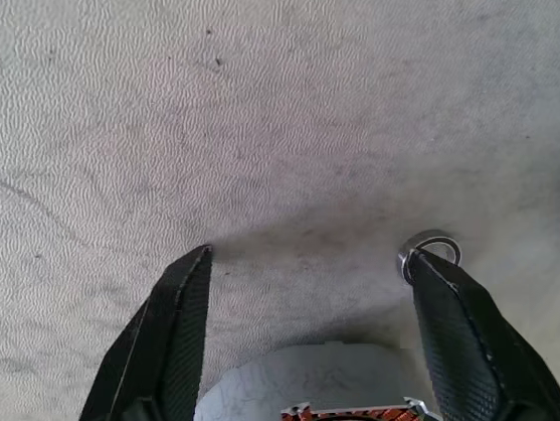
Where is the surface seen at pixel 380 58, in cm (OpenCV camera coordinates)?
(2.2, -3.3, 8.6)

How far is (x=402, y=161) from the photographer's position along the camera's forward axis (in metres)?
0.099

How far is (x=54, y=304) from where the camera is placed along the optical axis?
0.331ft

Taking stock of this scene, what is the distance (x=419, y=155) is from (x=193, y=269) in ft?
0.201

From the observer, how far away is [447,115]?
0.096 meters

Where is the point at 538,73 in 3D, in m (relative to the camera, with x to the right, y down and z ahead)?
(0.062, -0.033, 0.095)

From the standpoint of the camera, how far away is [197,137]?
87 millimetres

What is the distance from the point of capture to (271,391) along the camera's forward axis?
4.43 inches

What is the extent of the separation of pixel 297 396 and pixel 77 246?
0.070 meters

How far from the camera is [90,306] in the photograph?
103 millimetres

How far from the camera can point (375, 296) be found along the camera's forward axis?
0.393ft

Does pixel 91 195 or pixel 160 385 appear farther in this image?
pixel 91 195

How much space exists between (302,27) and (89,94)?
45mm

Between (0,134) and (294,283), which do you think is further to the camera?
(294,283)

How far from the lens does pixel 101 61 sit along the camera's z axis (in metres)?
0.076

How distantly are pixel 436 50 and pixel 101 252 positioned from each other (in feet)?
0.300

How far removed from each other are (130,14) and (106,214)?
0.145 ft

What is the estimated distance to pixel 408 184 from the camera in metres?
0.103

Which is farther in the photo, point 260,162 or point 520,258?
point 520,258

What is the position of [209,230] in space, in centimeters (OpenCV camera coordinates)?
(-1.8, 0.5, 9.9)

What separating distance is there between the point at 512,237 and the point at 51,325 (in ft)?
0.434

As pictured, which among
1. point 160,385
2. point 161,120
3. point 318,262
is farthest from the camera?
point 318,262

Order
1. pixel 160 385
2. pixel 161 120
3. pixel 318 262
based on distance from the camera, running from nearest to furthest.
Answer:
pixel 160 385 → pixel 161 120 → pixel 318 262
